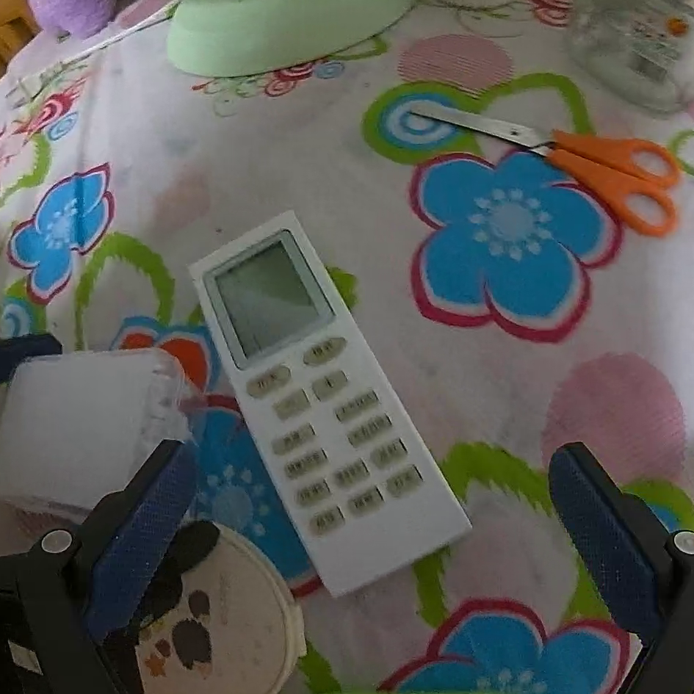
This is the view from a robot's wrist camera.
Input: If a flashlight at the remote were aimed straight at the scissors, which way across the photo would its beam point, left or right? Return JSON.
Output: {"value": "right"}
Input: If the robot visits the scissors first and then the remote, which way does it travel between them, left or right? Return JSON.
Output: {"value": "left"}
